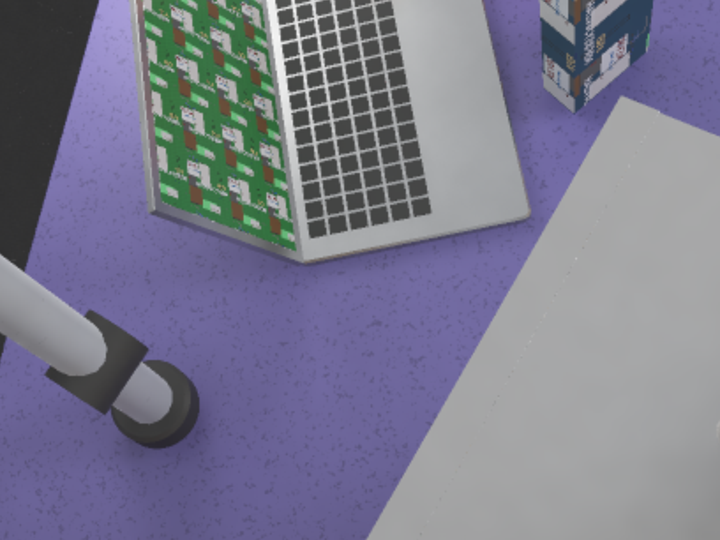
Do you think the box at 599,6 or the surface at 329,105 is closer to the camera?

the box at 599,6

Give the depth of the laptop at 318,97 relative to the camera. No need to be exact.

1099 millimeters

the depth at the surface at 198,200? No need to be exact.

947 millimeters

what is distance of the surface at 637,503 to the camera
No need to be exact.

418 millimeters

Compute the depth of the surface at 240,64 in camera coordinates. No need to be exact.

1069 millimeters

how far away is the laptop at 318,97 from the surface at 396,477
No need to be exact.

362 millimeters

The surface at 177,124 — depth? No need to be exact.

958 millimeters

